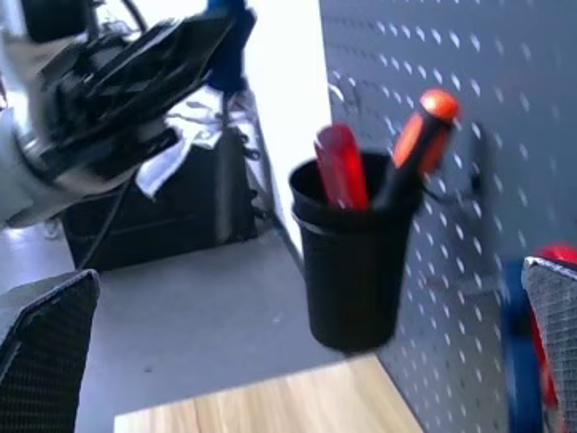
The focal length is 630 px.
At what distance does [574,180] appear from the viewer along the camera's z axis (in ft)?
0.94

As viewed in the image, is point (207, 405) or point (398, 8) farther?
point (207, 405)

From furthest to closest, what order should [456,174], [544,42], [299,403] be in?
[299,403]
[456,174]
[544,42]

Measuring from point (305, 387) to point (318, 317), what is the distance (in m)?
0.26

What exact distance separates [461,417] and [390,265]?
164mm

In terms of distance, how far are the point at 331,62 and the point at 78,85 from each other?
1.115ft

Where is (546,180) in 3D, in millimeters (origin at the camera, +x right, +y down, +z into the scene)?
(122, -17, 306)

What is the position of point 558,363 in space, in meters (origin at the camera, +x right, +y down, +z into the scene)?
(0.041, 0.023, 0.097)

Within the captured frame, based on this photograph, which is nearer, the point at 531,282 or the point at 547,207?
the point at 531,282

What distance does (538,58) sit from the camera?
293 mm

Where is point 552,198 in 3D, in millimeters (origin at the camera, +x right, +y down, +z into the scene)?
(125, -8, 304)

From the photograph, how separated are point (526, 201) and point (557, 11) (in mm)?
94

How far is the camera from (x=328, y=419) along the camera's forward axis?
62.0 centimetres

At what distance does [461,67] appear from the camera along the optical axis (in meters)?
0.36

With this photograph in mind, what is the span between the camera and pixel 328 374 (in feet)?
2.27

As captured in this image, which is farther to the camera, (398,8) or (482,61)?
(398,8)

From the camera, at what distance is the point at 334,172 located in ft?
1.26

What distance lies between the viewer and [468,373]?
0.45 meters

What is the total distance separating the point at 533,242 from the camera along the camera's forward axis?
325 mm

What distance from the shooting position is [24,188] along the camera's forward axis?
1.118ft

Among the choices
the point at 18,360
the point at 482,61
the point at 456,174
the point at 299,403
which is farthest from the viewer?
the point at 299,403

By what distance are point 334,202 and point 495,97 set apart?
11.3 centimetres

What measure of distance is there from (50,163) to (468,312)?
281 mm
